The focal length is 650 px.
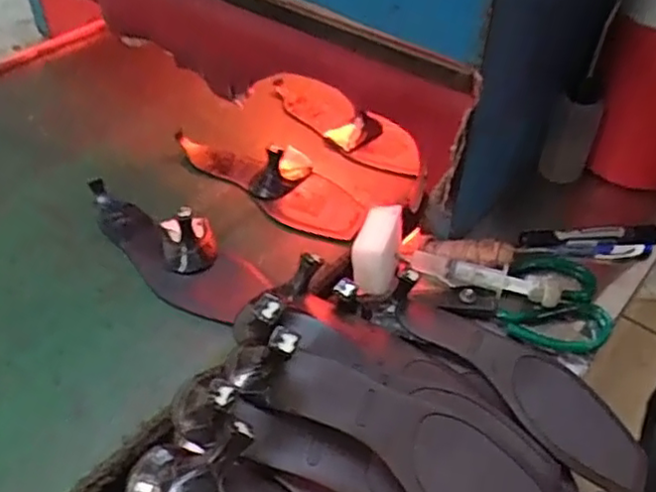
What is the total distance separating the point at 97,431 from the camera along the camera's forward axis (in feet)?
1.651

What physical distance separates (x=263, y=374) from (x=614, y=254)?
1.248ft

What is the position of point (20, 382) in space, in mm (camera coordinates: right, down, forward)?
(-250, 111, 533)

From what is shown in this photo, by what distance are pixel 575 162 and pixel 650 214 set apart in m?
0.107

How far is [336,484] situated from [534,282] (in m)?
0.254

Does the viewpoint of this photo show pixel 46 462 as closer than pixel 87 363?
Yes

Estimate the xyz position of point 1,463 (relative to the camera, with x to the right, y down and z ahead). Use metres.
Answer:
(-0.242, 0.162, 0.488)

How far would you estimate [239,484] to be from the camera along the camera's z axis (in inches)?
15.00

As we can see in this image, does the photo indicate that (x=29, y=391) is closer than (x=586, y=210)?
Yes

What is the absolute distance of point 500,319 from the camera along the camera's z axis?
1.798ft

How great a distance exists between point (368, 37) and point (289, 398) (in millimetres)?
297

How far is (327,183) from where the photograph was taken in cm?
71.3

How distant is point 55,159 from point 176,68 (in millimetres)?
177

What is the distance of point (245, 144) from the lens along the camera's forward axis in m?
0.794

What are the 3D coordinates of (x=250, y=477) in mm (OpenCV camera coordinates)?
(-46, 139, 390)

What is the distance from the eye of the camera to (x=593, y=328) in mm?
548

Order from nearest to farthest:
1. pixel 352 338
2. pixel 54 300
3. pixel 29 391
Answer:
pixel 352 338
pixel 29 391
pixel 54 300

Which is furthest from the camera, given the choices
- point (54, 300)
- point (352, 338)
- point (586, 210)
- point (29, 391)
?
point (586, 210)

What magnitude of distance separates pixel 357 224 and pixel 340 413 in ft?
0.930

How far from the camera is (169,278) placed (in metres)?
0.601

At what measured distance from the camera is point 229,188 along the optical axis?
69.9 centimetres

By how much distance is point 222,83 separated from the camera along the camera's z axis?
2.314 feet

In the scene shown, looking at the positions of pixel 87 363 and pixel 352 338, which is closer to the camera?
pixel 352 338
